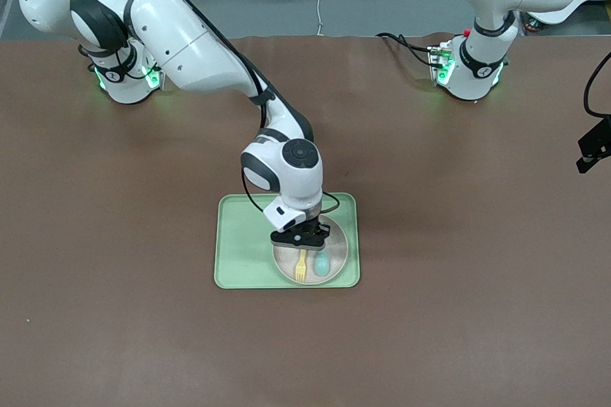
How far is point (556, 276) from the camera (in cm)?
108.5
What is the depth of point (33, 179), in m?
1.215
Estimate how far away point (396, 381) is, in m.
1.003
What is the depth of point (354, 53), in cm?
134.8
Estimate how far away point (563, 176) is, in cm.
118.7
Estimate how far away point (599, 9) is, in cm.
247.4
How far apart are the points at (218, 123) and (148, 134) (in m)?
0.213
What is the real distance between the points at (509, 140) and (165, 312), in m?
1.091
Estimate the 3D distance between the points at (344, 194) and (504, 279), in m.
0.475
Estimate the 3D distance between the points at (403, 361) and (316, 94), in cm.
81.4
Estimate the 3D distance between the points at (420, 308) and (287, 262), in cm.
36.2
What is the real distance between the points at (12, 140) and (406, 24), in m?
2.164
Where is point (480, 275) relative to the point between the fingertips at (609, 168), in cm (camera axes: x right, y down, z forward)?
0.5, 21.5, 45.5
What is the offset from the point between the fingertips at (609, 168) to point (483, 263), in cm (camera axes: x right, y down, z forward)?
2.0, 18.5, 46.9
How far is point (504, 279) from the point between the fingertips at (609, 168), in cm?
50.7
